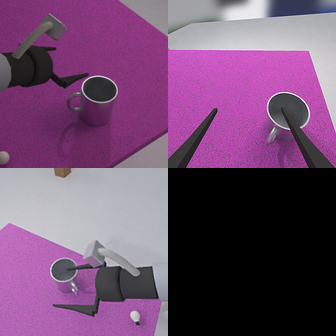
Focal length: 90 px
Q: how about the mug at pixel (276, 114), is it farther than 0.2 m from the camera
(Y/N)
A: Y.
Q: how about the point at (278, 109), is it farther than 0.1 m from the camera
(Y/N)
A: Y.
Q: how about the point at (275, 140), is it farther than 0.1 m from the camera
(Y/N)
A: Y.
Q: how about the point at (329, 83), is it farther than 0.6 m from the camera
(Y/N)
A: Y.
